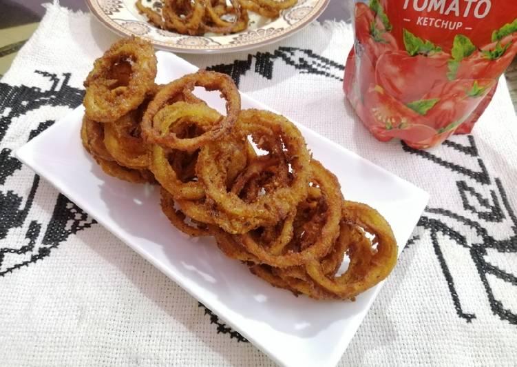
The surface at x=76, y=182: less than 22 cm from camera?

Nope.

Quick check: how far is the fried onion ring near x=189, y=85 from the surface at x=29, y=290?

Approx. 16.8 cm.

Checking: how far is the fried onion ring near x=189, y=85 from my camera right now?

Approx. 39.8 cm.

Depth reading at the surface at x=29, y=290?

Approx. 40.9 cm.

Guess how far the surface at x=169, y=294 is from the lens.

Approx. 41.1 cm.

